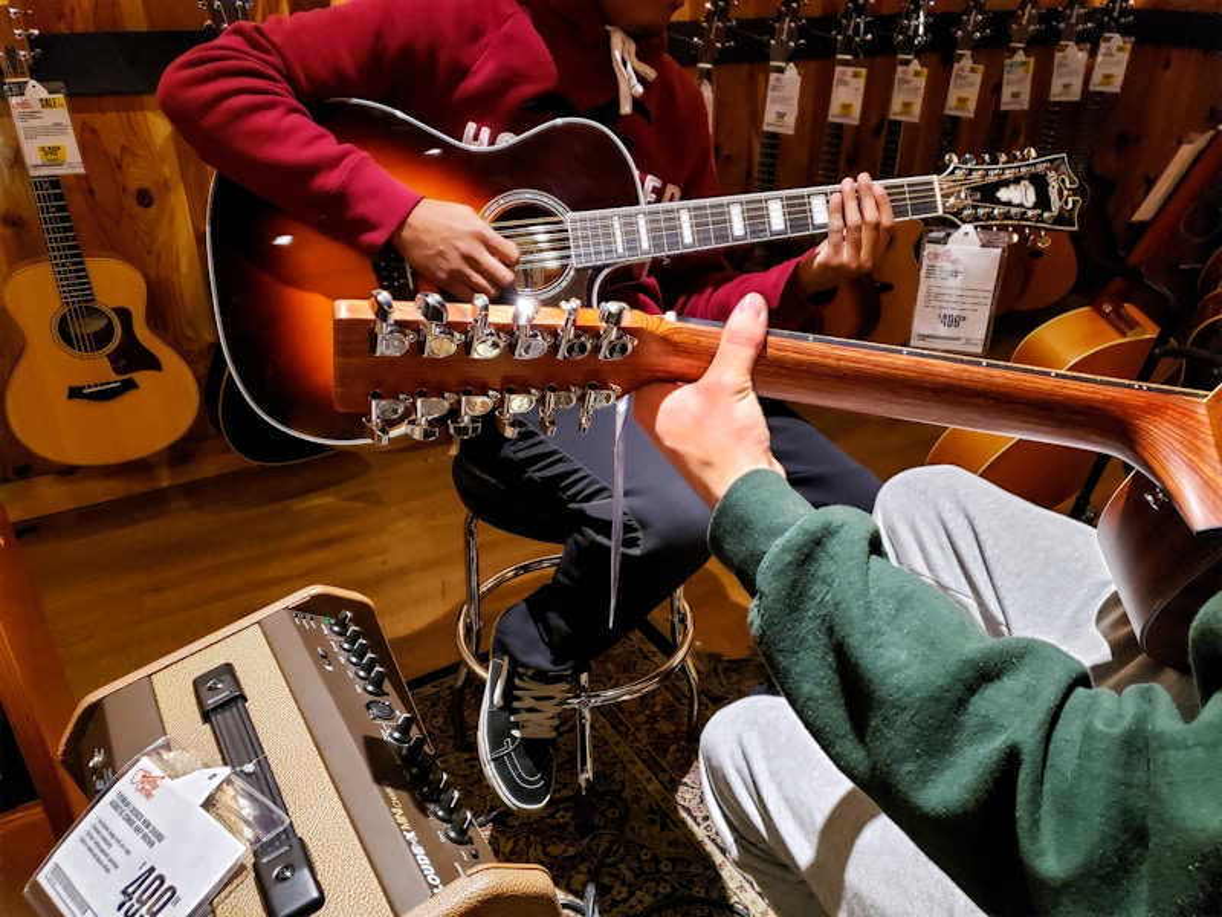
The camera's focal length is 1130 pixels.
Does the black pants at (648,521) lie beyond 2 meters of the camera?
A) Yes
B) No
B

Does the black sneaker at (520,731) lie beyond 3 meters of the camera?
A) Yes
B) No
B

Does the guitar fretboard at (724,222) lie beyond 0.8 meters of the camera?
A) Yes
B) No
A

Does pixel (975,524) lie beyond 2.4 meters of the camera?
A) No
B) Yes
A

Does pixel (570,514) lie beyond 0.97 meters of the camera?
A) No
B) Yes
B

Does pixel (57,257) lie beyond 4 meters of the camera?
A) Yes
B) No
B

